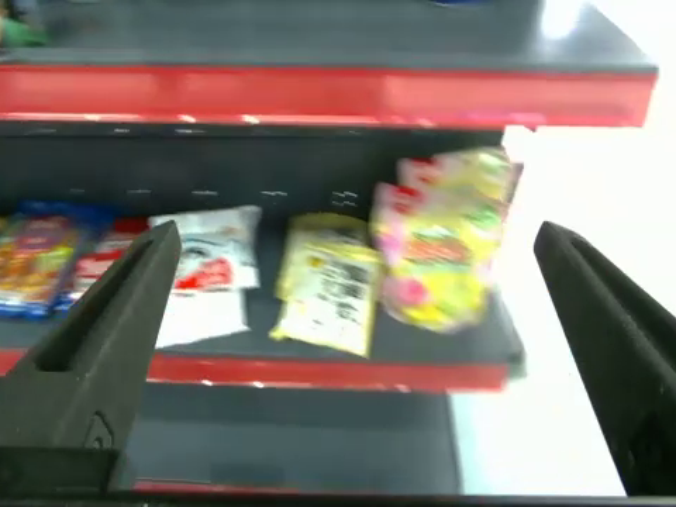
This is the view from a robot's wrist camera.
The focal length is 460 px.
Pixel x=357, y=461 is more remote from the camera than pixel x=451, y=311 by 28.2cm.
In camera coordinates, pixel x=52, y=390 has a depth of 7.3cm.
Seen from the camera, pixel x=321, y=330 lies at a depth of 66.1cm.
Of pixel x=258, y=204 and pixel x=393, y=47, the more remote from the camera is pixel x=258, y=204.
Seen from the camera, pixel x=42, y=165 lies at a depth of 78.2cm.
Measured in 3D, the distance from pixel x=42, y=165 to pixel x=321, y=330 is 56.4cm.
